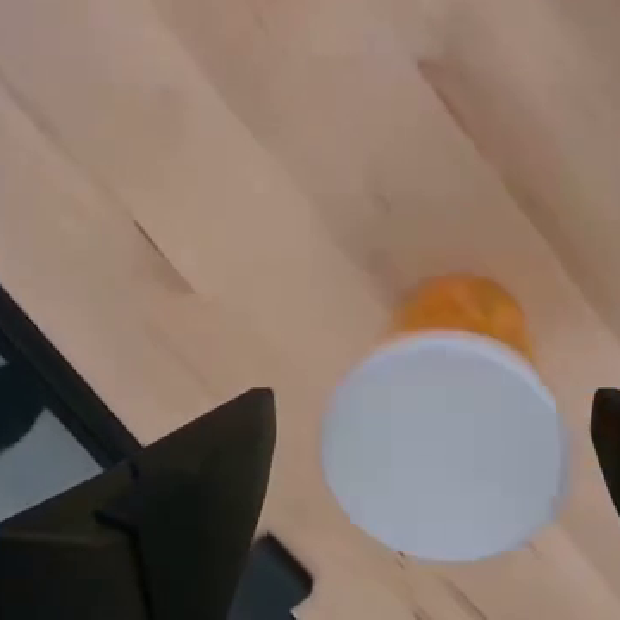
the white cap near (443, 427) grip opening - 43 mm
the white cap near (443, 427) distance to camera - 97 mm
